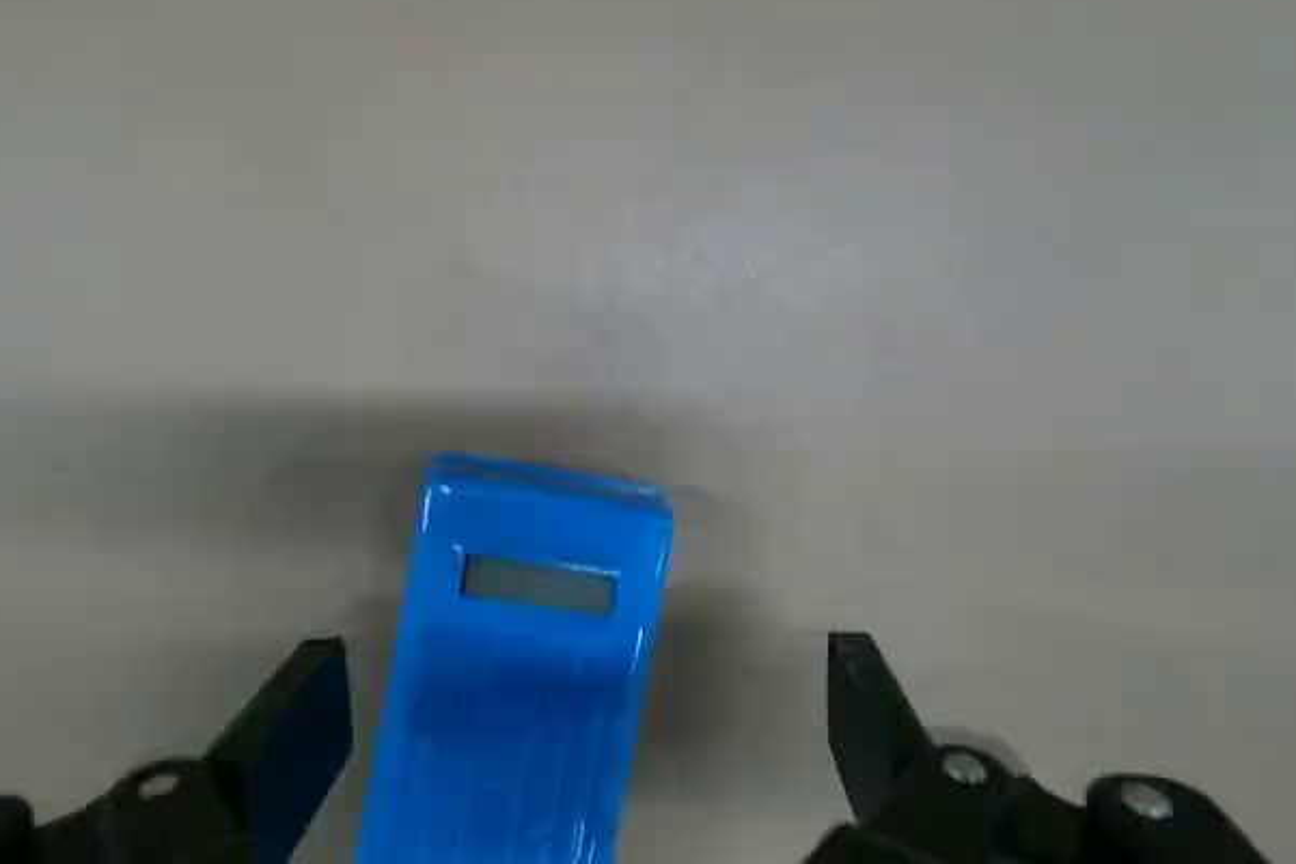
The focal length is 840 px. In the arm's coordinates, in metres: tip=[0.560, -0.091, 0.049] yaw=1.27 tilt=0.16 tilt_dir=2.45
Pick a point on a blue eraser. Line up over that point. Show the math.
Blue eraser: at (516, 671)
Where the gripper would land: (595, 622)
Offset right in the picture ≈ -0.016 m
Offset up in the picture ≈ -0.009 m
Picture right, in the arm's axes = (cos(yaw), sin(yaw)) = (cos(1.27), sin(1.27)) = (0.296, 0.955)
Picture up, in the arm's axes = (-sin(yaw), cos(yaw)) = (-0.955, 0.296)
Move = offset right · picture right + offset up · picture up = -0.016 · (0.296, 0.955) + (-0.009) · (-0.955, 0.296) = (0.004, -0.018) m
Goal = tip + move = (0.560, -0.091) + (0.004, -0.018) = (0.564, -0.109) m
Length of the move = √(0.004² + (-0.018)²) = 0.018 m
Lined up to begin with (within 0.02 m)? 0.018 < 0.02, so yes
